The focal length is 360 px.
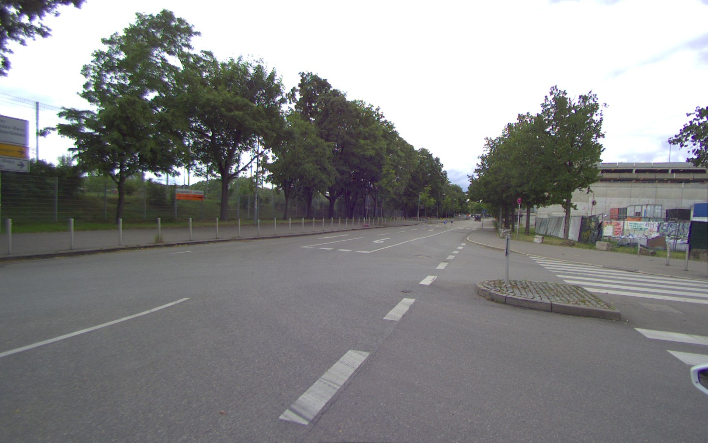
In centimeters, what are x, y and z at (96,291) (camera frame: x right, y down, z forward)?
(-470, 117, 657)

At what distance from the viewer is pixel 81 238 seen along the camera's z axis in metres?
13.5

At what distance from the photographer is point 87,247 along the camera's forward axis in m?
11.5

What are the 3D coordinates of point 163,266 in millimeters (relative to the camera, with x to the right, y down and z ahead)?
(-5084, 1066, 9580)

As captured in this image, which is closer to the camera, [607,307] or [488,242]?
[607,307]

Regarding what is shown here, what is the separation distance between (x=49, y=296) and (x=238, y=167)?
74.7ft

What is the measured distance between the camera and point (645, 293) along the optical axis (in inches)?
328

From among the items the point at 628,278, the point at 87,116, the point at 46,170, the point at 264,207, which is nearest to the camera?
the point at 628,278

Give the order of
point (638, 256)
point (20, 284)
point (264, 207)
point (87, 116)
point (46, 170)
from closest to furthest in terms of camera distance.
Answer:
point (20, 284) < point (638, 256) < point (87, 116) < point (46, 170) < point (264, 207)

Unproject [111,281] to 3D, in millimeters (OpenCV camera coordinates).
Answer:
(-5103, 1150, 7545)

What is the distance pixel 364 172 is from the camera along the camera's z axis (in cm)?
5126

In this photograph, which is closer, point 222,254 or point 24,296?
point 24,296

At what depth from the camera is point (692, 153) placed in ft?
59.8

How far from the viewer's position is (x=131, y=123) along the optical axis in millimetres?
18970

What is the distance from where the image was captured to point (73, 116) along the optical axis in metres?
19.3

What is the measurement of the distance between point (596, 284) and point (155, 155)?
20.4 meters

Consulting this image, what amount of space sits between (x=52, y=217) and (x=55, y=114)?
19.3 feet

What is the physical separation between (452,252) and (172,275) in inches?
433

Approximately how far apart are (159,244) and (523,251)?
1591 cm

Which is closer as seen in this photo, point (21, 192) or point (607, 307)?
point (607, 307)

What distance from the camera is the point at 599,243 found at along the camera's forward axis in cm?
1976

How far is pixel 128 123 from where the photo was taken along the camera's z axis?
1919cm

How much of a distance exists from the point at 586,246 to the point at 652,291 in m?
12.1
